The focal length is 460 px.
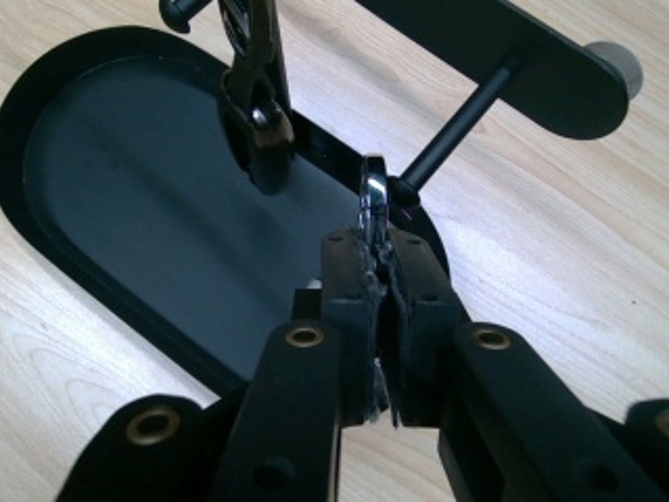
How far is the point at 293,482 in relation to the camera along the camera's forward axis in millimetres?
47

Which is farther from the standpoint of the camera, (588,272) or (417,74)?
(417,74)

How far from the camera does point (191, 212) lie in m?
0.286

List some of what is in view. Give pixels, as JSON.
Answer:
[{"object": "short peg", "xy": [460, 120]}]

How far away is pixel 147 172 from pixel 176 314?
94mm

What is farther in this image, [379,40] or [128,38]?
[379,40]

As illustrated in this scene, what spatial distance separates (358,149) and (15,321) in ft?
0.779

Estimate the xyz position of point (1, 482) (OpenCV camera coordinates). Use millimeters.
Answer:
(-189, 131, 256)

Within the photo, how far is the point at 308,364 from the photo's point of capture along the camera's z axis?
2.61 inches

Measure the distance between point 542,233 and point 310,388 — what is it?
0.267 metres

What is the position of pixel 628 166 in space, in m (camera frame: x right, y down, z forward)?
(0.195, -0.056, 0.300)

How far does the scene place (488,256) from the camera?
286 mm

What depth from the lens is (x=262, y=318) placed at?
0.274 metres

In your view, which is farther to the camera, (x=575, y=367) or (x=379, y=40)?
(x=379, y=40)

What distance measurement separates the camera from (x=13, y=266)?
0.919 ft

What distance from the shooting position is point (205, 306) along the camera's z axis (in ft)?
0.903

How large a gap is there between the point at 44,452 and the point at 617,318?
35.1 centimetres

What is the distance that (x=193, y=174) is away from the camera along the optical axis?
290 mm
